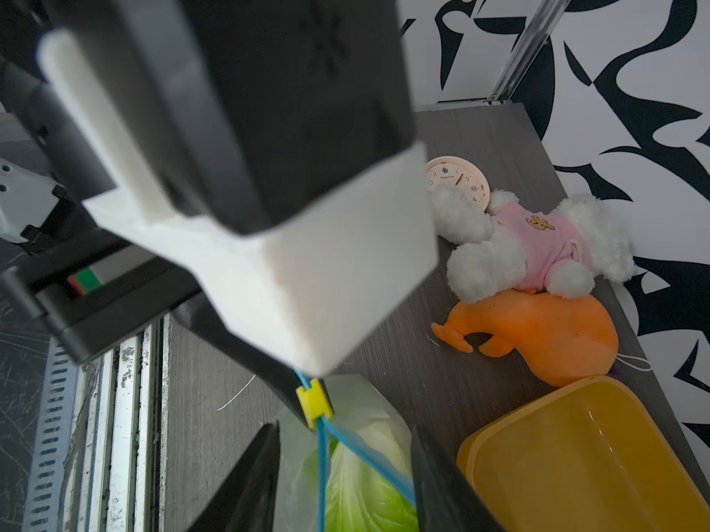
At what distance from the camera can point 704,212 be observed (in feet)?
1.289

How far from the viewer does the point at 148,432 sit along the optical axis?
0.375 metres

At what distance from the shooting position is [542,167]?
57.3 cm

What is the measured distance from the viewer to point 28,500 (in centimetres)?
33.6

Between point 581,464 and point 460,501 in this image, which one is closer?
point 460,501

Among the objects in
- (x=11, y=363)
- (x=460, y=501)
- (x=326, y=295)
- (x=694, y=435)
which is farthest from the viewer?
(x=694, y=435)

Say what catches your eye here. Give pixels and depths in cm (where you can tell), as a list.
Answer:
- orange plush toy (552, 332): 37.1 cm
- small clock (455, 177)
- slider (312, 400)

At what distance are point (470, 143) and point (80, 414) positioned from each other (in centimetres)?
72.3

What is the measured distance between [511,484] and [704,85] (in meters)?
0.525

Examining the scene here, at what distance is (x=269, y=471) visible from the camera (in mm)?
80

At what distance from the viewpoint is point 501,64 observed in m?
0.641

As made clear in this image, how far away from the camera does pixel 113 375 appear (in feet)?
1.294

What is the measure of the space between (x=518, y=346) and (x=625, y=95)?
1.297 ft

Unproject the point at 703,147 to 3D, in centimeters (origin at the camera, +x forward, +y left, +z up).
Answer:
(38.2, -44.3, 14.0)

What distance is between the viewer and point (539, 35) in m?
0.572

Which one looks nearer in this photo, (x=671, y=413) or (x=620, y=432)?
(x=620, y=432)

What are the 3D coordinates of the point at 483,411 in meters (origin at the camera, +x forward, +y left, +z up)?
(0.413, -0.179, -0.189)

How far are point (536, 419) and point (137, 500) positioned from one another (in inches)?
20.15
